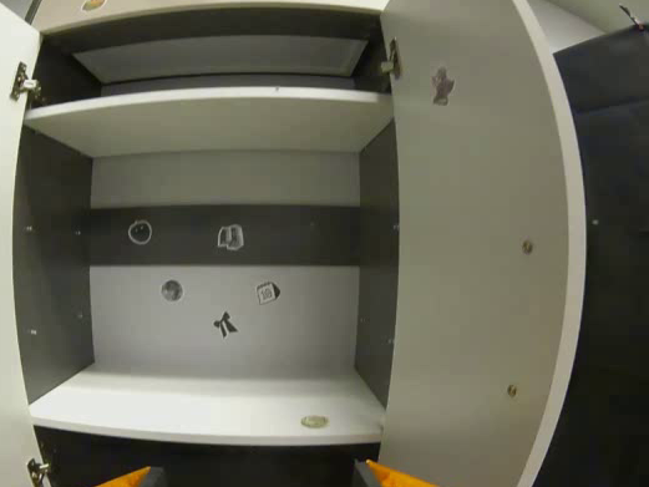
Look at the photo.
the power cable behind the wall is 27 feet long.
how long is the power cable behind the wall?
27 feet
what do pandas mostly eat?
pandas mostly eat bamboo.
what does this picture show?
it shows the inside of an open, nearly empty cabinet with small stickers on its back panel, seen from a gripper's camera.
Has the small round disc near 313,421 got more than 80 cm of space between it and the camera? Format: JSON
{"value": false}
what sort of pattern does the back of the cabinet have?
it has a wide dark horizontal band between lighter panels.
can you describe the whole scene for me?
a cabinet with white and dark grey panels stands open, and its shelves are mostly empty. a few small stickers or cutouts are stuck to the back panel and the right door, and a small oval item lies on the lower shelf. orange-tipped gripper fingers poke in at the bottom edge.
